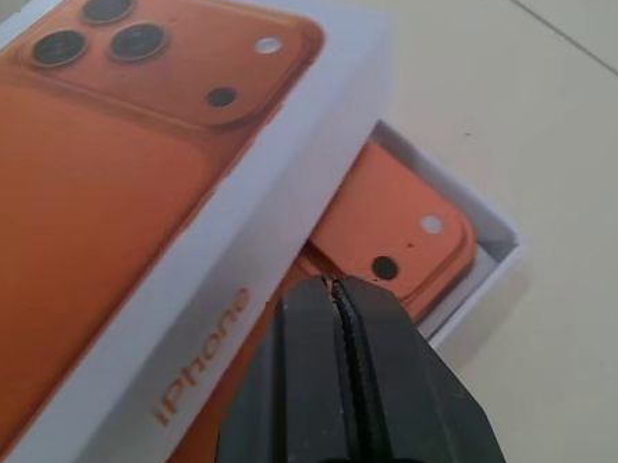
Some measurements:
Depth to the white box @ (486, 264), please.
16 cm
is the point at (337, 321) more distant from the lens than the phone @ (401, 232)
No
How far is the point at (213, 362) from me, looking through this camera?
10 cm
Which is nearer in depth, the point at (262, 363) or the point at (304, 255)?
The point at (262, 363)
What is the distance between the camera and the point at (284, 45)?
13 cm
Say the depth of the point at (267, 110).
12 cm
